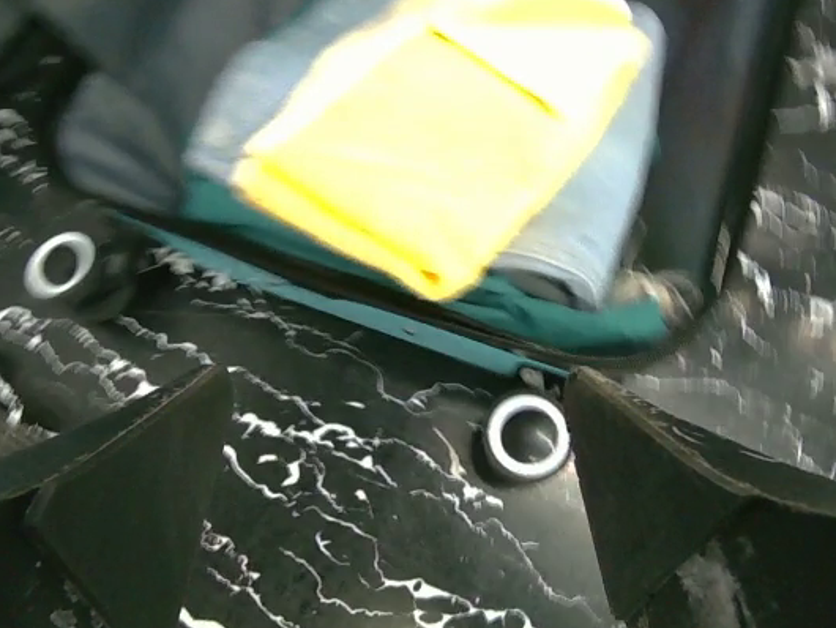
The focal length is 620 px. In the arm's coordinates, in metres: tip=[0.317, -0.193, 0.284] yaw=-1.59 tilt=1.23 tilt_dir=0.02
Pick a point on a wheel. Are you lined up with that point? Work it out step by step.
Wheel: at (529, 444)
Where the gripper would land, going straight down: (432, 478)
Gap right in the image ≈ 0.060 m
Gap up in the image ≈ 0.018 m
Image right, in the arm's axes = (cos(yaw), sin(yaw)) = (cos(-1.59), sin(-1.59)) = (-0.019, -1.000)
Image up, in the arm's axes = (-sin(yaw), cos(yaw)) = (1.000, -0.019)
Move = gap right × image right + gap up × image up = 0.060 × (-0.019, -1.000) + 0.018 × (1.000, -0.019) = (0.017, -0.060) m
New position = tip + move = (0.317, -0.193) + (0.017, -0.060) = (0.334, -0.253) m
Length of the move = √(0.017² + (-0.060)²) = 0.062 m
Lined up (within 0.02 m)? 0.062 ≥ 0.02, so no
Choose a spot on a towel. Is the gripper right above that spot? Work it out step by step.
Towel: at (440, 123)
Where the gripper would land, going straight down: (432, 478)
Gap right in the image ≈ 0.010 m
Gap up in the image ≈ 0.162 m
Image right, in the arm's axes = (cos(yaw), sin(yaw)) = (cos(-1.59), sin(-1.59)) = (-0.019, -1.000)
Image up, in the arm's axes = (-sin(yaw), cos(yaw)) = (1.000, -0.019)
Move = gap right × image right + gap up × image up = 0.010 × (-0.019, -1.000) + 0.162 × (1.000, -0.019) = (0.162, -0.013) m
New position = tip + move = (0.317, -0.193) + (0.162, -0.013) = (0.479, -0.206) m
Length of the move = √(0.162² + (-0.013)²) = 0.163 m
Lined up (within 0.02 m)? 0.163 ≥ 0.02, so no
